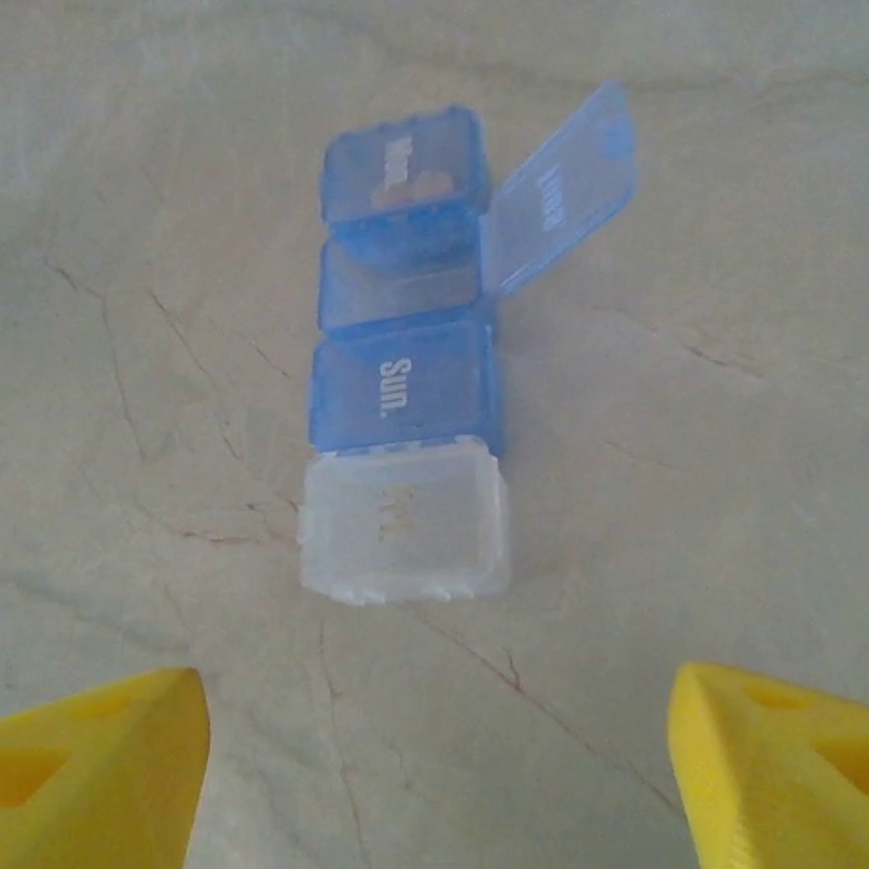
What is the true length of the blue translucent box located at (413, 384), not its size in pixels? Answer in centimetres. 4.1 centimeters
